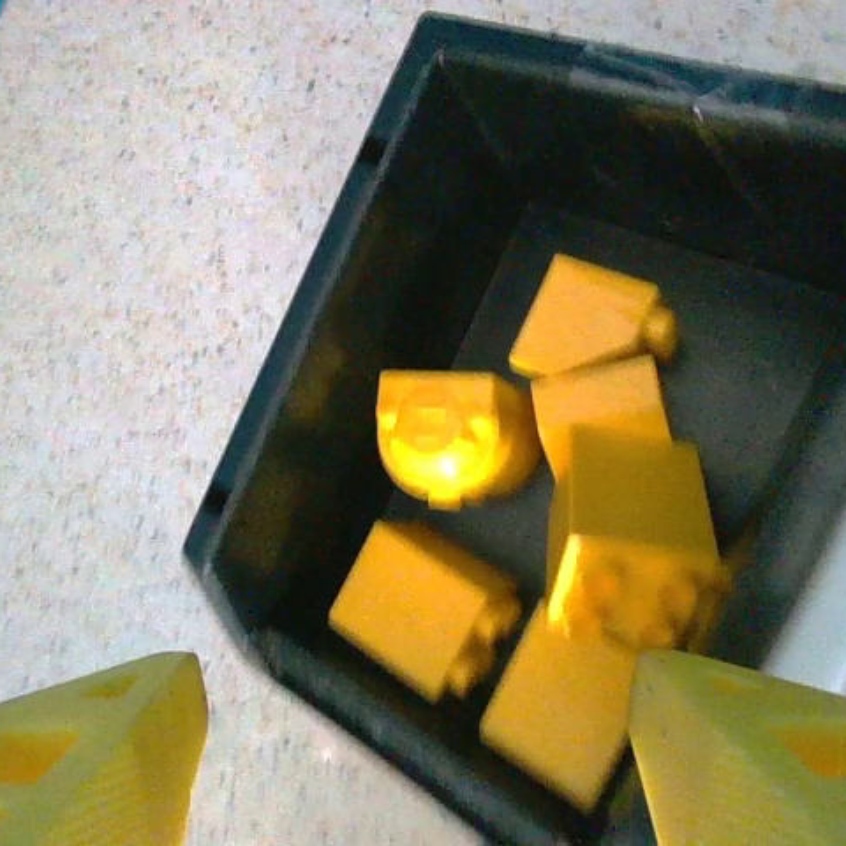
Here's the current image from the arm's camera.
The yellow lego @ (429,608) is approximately 4.5 cm in width.
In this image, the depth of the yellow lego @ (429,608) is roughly 18.6 cm.
